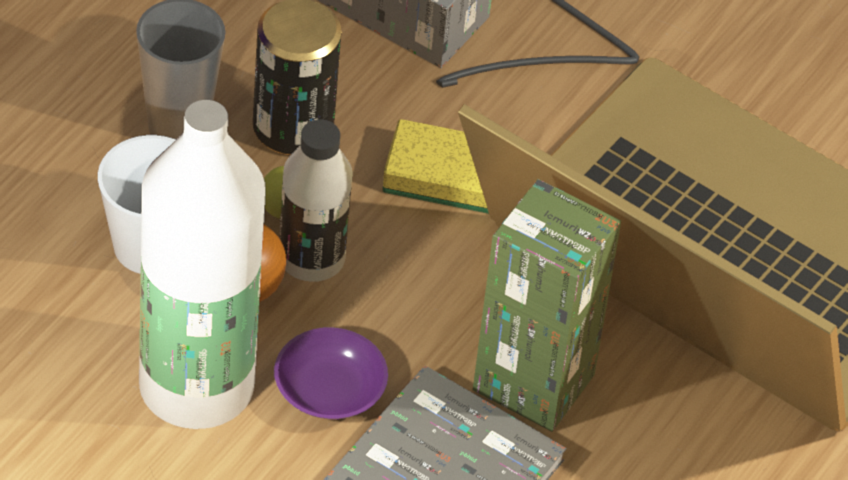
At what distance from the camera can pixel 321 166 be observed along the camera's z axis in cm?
283.6

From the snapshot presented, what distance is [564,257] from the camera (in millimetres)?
2713

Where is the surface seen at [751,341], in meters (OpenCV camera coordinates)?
(0.246, 0.076, 2.808)

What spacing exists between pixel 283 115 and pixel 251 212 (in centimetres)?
31.5

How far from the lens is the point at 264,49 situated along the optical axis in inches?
115.08

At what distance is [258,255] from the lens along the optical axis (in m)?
2.714

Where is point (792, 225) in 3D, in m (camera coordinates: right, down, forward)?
(0.294, -0.012, 2.980)

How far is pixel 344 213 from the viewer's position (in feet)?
9.448

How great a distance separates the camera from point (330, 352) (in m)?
2.874

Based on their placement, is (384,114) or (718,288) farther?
(384,114)

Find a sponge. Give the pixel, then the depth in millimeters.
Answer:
[432,167], 2973 millimeters

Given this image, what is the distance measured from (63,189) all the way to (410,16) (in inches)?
12.68

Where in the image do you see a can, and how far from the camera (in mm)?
(294, 71), 2923 mm

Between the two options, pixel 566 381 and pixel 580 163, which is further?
pixel 580 163

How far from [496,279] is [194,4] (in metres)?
0.373

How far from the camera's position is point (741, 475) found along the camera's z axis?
283.6cm

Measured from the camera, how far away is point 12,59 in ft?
10.008

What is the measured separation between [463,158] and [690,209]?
0.186 meters
